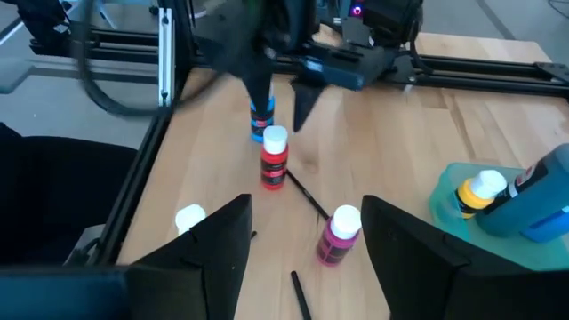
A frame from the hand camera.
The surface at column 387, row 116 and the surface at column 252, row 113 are twenty-four centimetres apart.
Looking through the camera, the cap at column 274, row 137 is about thirty-two centimetres away.
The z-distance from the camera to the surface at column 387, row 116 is forty-nine centimetres.
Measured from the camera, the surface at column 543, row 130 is forty-nine centimetres away.
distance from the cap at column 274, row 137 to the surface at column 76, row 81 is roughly one hundred ninety-five centimetres
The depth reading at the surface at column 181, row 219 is twenty-six centimetres.
